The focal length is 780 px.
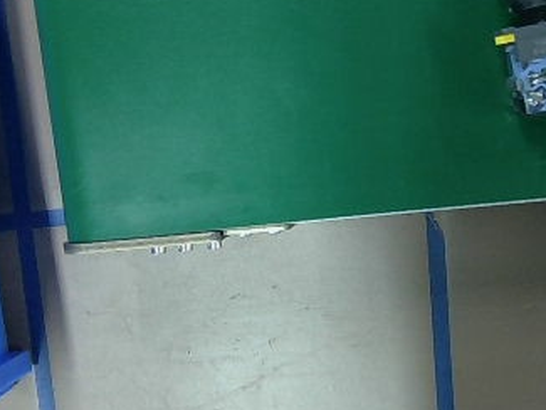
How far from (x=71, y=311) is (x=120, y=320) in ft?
0.096

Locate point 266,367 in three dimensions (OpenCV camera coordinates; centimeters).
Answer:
(-0.4, 9.6, 46.2)

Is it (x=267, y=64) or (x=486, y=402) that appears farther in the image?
(x=486, y=402)

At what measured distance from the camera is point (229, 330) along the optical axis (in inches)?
18.23

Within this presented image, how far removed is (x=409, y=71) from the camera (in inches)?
14.60

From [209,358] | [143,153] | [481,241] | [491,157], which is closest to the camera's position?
[491,157]

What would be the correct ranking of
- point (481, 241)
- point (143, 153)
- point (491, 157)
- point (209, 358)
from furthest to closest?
1. point (209, 358)
2. point (481, 241)
3. point (143, 153)
4. point (491, 157)

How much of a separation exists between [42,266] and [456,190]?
9.82 inches

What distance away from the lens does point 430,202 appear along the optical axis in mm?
373

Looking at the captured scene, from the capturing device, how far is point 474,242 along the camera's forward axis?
0.438m

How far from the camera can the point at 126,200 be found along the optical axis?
39.4 centimetres

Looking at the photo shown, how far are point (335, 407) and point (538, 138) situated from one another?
0.659ft

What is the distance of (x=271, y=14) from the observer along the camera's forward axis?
1.240ft

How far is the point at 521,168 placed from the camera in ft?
1.199

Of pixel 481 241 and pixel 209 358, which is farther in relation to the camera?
pixel 209 358

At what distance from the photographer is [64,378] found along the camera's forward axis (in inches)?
18.89

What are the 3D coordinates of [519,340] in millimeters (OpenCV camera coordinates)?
(143, 79, 439)

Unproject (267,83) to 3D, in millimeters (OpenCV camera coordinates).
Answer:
(-2, -59, 381)

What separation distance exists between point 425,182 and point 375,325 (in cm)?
11.4

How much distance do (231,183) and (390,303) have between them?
0.127m

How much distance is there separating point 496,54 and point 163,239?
184mm

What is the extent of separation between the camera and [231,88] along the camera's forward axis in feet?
1.258
